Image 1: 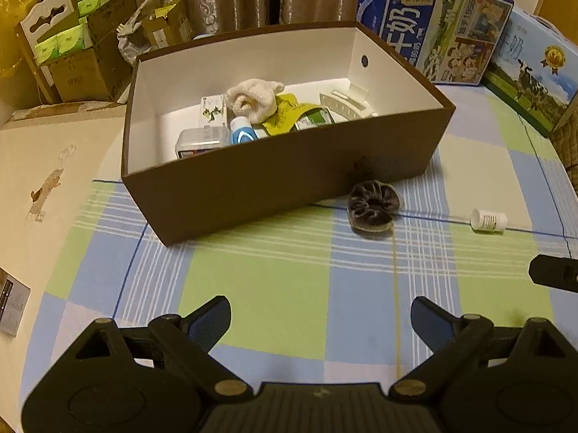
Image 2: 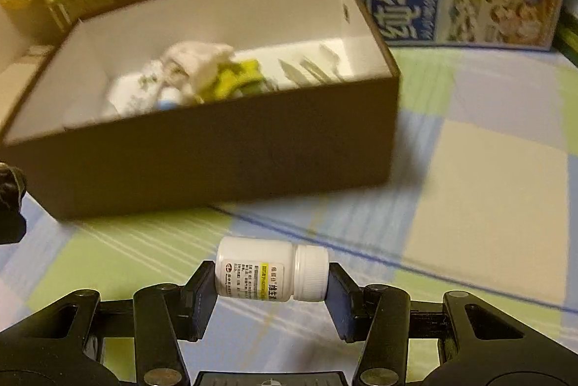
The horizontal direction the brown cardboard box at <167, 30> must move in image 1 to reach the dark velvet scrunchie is right.
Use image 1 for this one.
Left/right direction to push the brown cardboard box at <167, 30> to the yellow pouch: right.
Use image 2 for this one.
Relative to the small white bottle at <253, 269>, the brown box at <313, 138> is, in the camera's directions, 3.8 centimeters right, 6.3 centimeters up and 12.8 centimeters forward.
